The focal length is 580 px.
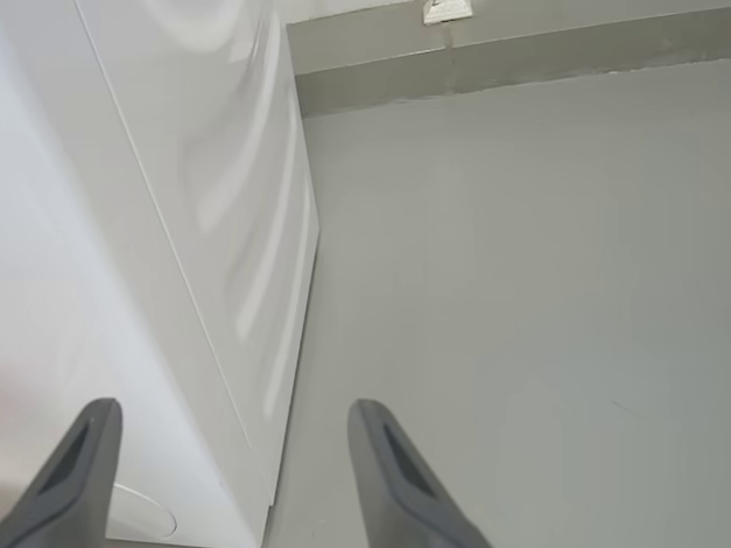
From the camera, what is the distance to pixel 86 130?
0.203m

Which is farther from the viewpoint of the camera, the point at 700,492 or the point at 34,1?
the point at 700,492

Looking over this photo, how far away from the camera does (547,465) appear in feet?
1.530

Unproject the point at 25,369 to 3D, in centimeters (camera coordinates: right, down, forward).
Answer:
(-17.8, 5.0, 26.8)

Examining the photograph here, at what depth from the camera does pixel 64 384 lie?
27.5 centimetres

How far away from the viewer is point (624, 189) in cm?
70.5

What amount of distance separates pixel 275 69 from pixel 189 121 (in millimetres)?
226

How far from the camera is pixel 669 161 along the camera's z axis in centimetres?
73.2

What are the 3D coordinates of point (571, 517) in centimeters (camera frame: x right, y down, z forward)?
(14.2, 17.2, 43.6)

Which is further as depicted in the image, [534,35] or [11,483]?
[534,35]

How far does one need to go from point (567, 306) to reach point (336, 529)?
301mm

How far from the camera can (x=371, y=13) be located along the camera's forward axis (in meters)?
0.982

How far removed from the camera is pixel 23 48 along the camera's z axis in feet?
0.556

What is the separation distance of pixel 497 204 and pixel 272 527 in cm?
44.7

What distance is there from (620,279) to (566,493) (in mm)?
238

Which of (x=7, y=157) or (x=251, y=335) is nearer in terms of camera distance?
(x=7, y=157)

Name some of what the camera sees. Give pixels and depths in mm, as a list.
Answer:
- skirting strip [578,22]: 855 mm

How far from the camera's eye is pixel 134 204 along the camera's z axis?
0.778 ft
